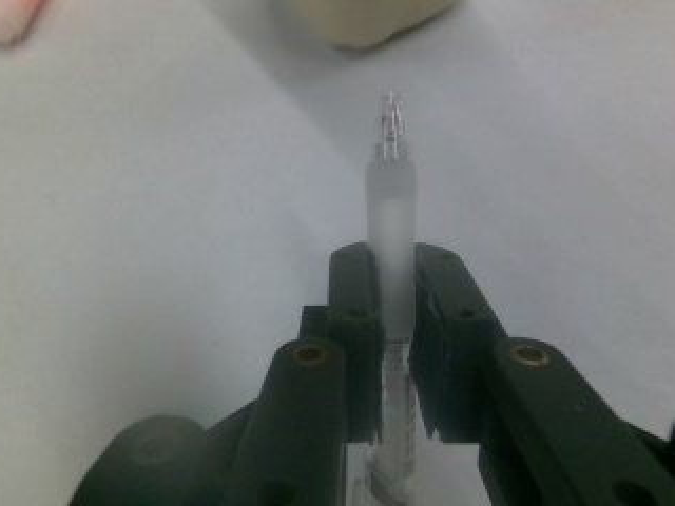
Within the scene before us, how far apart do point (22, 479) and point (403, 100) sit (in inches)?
7.54

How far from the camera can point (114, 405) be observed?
15.1cm

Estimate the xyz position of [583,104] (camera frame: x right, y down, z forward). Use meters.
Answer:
(0.105, -0.063, 0.191)

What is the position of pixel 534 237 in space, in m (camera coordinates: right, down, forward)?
(0.074, -0.006, 0.169)

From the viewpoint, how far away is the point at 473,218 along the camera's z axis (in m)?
0.173

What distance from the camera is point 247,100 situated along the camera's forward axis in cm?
19.6

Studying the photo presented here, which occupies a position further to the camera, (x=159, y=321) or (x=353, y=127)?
(x=353, y=127)

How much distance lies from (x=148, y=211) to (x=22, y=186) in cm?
5.3

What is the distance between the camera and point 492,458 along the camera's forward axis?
6.7 cm

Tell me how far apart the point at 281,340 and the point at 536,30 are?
0.180 meters

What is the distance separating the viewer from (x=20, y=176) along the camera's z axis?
0.606 ft

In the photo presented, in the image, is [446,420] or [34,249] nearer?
[446,420]

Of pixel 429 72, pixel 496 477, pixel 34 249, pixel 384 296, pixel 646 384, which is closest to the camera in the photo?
pixel 496 477

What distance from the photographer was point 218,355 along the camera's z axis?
156 mm

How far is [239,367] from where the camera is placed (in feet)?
0.507

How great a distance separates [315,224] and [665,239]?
0.132 meters

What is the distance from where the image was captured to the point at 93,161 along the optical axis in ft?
0.611

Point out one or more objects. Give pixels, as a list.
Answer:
- clear pen (391, 216)
